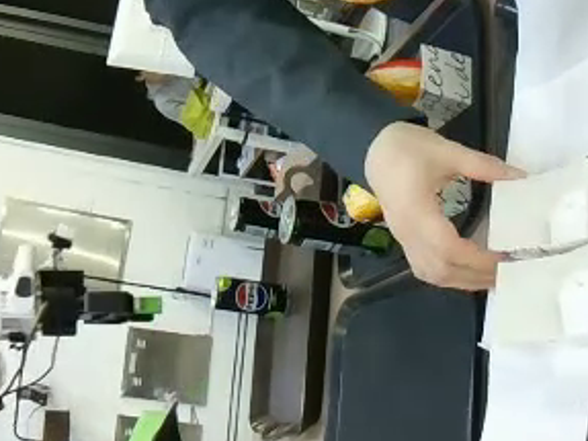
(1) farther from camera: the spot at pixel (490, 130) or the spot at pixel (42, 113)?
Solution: spot at pixel (42, 113)
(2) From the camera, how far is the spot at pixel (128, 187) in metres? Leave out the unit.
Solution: 4.05
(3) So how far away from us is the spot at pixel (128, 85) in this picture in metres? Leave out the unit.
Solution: 4.13
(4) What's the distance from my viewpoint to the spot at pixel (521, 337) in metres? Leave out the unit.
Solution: 0.47
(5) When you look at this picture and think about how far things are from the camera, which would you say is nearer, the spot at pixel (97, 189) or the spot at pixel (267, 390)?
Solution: spot at pixel (267, 390)
